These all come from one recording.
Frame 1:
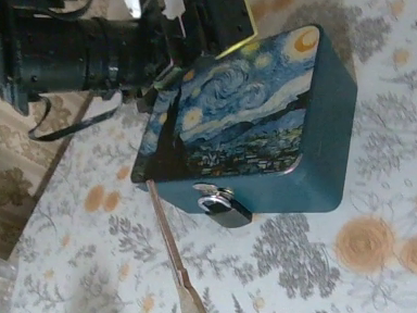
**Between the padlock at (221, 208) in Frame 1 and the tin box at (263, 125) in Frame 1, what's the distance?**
7.8 centimeters

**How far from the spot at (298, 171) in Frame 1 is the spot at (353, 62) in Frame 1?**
16.0 centimeters

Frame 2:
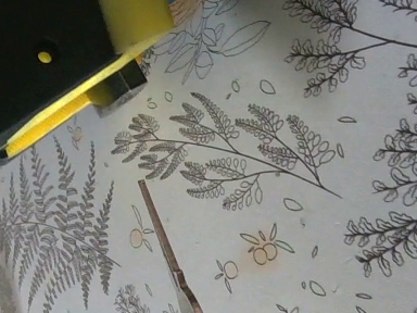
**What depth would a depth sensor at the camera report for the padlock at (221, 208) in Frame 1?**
34.5 centimeters

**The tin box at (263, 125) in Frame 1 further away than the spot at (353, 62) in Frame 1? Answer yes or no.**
No

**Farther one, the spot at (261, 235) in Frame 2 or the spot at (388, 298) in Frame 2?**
The spot at (261, 235) in Frame 2

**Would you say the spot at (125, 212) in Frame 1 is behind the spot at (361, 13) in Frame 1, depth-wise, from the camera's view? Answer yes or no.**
Yes

